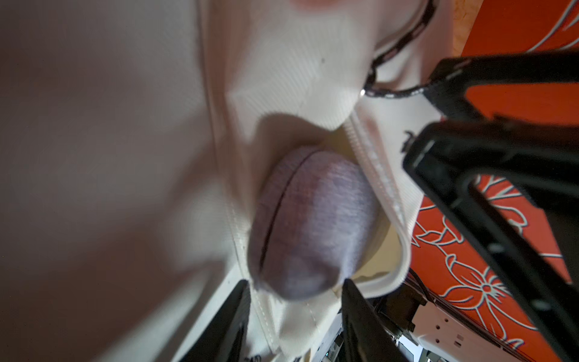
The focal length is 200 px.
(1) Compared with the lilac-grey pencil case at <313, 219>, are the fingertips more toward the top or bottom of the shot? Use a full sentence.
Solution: The fingertips are nearer the bottom of the shot than the lilac-grey pencil case at <313, 219>.
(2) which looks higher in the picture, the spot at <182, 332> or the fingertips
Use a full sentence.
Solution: In the picture, the fingertips appear higher than the spot at <182, 332>.
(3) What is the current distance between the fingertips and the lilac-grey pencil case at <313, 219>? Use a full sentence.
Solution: The gap from the gripper tips to the lilac-grey pencil case at <313, 219> is around 42 millimetres.
